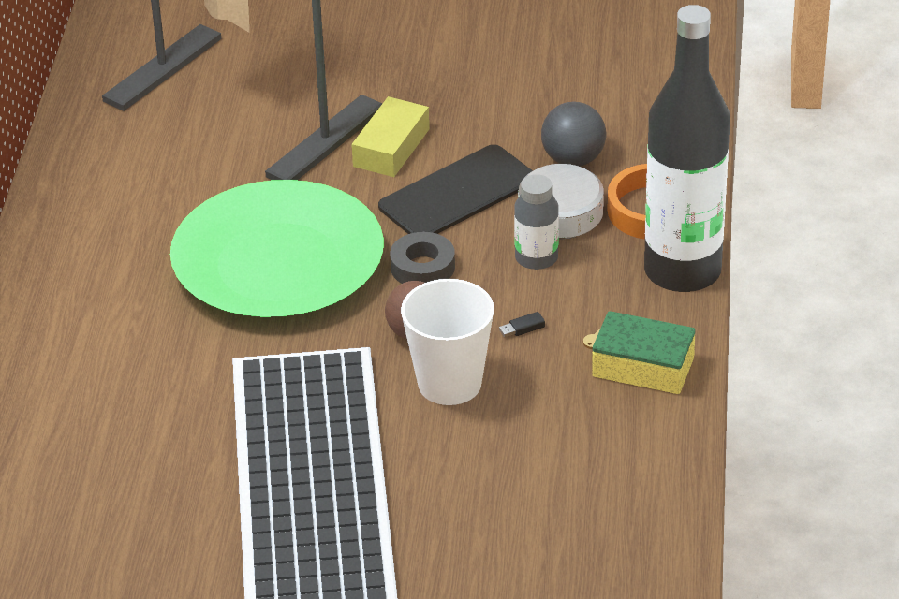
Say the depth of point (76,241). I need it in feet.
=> 8.8
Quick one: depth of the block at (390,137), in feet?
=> 9.0
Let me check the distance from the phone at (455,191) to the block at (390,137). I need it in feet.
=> 0.3
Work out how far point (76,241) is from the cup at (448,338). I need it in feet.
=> 1.5
